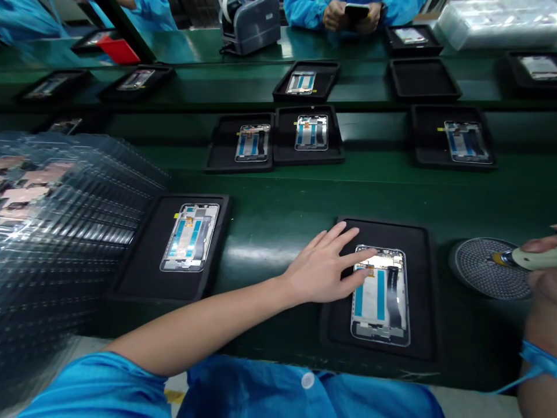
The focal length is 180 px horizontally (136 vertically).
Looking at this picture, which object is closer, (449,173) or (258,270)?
(258,270)

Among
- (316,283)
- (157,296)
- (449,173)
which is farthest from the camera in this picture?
(449,173)

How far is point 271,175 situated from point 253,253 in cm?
21.7

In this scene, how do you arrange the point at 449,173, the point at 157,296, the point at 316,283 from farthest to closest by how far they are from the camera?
1. the point at 449,173
2. the point at 157,296
3. the point at 316,283

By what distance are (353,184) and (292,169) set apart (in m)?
0.14

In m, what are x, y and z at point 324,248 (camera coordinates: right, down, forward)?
(0.071, 0.081, 0.279)

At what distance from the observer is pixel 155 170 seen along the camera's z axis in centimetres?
39.4

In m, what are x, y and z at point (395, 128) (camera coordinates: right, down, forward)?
(0.299, -0.273, 0.458)

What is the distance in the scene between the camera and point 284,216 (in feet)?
1.17

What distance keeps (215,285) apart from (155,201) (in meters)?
0.25

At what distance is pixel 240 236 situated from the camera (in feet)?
1.14

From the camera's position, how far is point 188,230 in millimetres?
352

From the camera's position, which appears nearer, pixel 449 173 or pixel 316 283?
pixel 316 283

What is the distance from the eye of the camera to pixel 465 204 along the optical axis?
328 mm

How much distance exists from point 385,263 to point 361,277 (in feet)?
0.18

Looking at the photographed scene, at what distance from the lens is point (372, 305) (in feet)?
0.85

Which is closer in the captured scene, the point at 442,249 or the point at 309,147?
the point at 442,249

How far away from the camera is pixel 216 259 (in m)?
0.32

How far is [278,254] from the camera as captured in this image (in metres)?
0.32

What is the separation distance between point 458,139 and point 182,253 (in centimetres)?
64.5

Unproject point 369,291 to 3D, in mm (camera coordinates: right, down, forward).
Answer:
(136, 164, 266)

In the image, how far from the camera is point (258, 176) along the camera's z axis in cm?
40.6

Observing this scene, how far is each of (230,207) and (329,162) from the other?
247 mm
